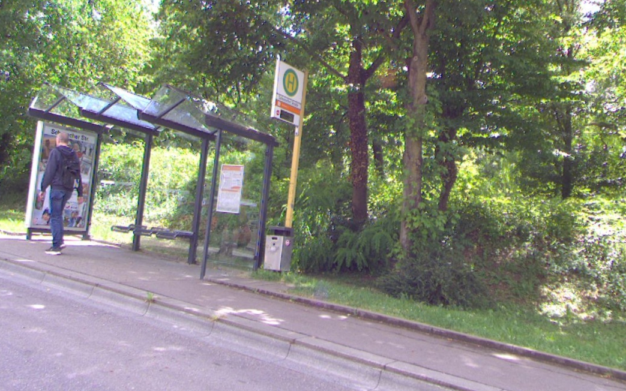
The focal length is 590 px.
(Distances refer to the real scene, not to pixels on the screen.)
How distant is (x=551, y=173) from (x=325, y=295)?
1361 centimetres

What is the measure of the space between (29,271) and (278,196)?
304 inches

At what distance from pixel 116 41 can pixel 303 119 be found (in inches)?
560

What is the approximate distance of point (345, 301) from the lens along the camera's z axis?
8157 mm

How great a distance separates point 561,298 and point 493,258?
6.51 ft

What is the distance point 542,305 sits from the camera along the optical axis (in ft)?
34.8

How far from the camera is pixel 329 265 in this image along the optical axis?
1247cm

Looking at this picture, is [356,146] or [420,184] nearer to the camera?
[420,184]

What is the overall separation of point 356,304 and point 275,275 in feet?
6.58

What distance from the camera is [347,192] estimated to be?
57.5 feet

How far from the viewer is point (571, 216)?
13.7m

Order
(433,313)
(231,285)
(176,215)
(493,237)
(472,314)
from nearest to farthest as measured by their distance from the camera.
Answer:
(433,313), (231,285), (472,314), (493,237), (176,215)

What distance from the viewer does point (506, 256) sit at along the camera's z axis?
41.3 ft

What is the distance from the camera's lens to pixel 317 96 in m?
15.4

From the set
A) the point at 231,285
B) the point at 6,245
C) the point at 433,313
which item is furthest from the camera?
the point at 6,245

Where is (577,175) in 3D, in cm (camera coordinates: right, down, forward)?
(891, -64, 1969)

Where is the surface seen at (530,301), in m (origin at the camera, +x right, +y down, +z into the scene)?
(4.02, 1.87, 10.75)

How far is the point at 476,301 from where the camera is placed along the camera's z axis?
35.0ft

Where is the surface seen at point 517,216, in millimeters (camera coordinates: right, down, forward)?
(5154, 498, 14744)

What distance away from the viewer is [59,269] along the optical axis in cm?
829

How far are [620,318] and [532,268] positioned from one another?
2165 millimetres

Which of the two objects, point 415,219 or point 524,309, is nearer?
point 415,219

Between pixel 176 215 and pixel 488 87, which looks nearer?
pixel 488 87
